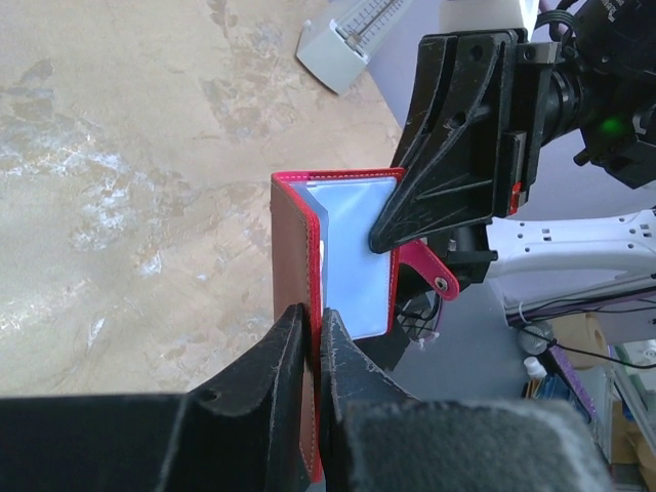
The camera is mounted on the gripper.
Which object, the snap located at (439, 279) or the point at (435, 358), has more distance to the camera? the point at (435, 358)
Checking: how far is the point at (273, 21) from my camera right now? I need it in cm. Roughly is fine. approximately 58 cm
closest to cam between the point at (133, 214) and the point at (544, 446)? the point at (544, 446)
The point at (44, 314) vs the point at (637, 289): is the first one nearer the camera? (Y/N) Y
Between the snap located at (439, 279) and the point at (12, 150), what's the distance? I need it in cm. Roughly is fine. approximately 33 cm
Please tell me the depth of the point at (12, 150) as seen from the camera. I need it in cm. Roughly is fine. approximately 30 cm
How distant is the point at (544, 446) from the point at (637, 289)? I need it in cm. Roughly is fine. approximately 80 cm
